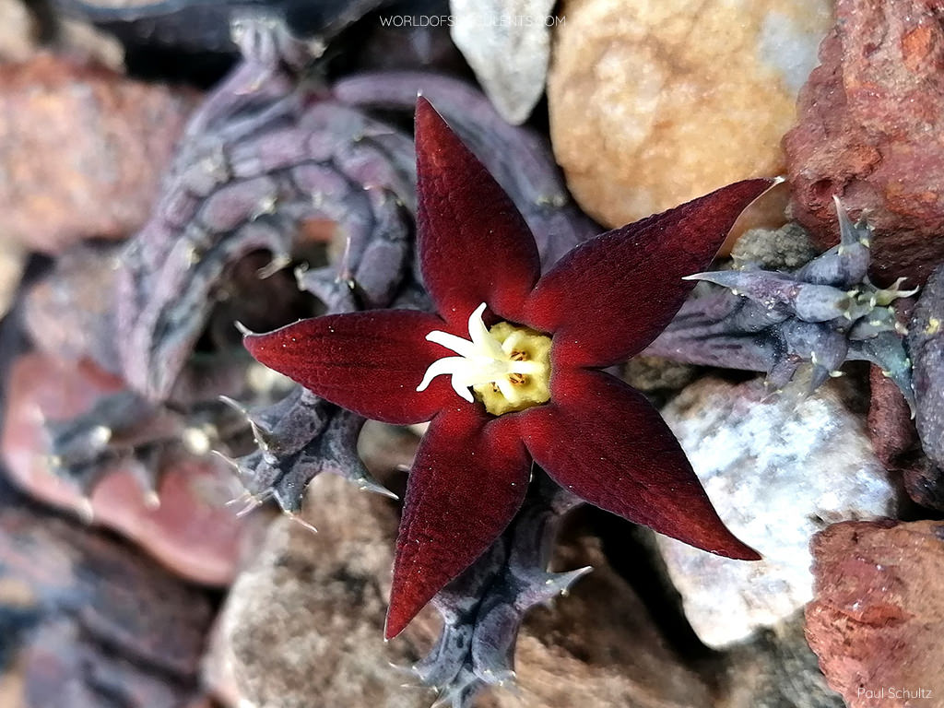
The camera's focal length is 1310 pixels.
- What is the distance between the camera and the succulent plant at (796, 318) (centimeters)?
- ~9.0 centimeters.
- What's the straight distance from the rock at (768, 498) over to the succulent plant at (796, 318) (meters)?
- ~0.016 meters.
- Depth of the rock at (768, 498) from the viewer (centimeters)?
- ~9.9 centimeters.
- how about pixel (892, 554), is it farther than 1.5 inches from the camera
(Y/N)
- Y.
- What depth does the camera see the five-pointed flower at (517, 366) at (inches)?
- ~3.6 inches.
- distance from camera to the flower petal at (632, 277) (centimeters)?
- ~8.7 centimeters.
